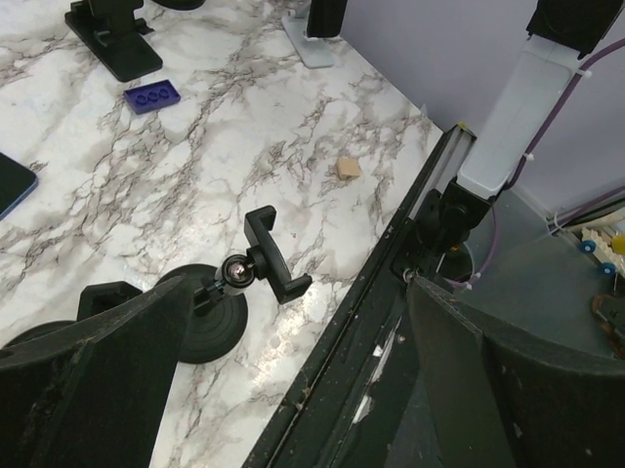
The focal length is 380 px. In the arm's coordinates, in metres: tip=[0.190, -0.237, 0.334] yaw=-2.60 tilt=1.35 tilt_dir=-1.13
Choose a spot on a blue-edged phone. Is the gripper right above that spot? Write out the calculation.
Blue-edged phone: at (18, 180)
Where the gripper would land: (186, 374)
Offset right in the picture: about -0.201 m
Offset up in the picture: about 0.183 m
Picture right, in the arm's axes = (cos(yaw), sin(yaw)) = (cos(-2.60), sin(-2.60)) = (-0.857, -0.516)
Picture up, in the arm's axes = (-sin(yaw), cos(yaw)) = (0.516, -0.857)
Move = offset right * picture right + offset up * picture up = -0.201 * (-0.857, -0.516) + 0.183 * (0.516, -0.857) = (0.267, -0.053) m
Goal = tip + move = (0.190, -0.237) + (0.267, -0.053) = (0.457, -0.290) m
Distance to move = sqrt(0.267^2 + (-0.053)^2) = 0.272 m
Lined up (within 0.02 m)? 0.272 >= 0.02, so no
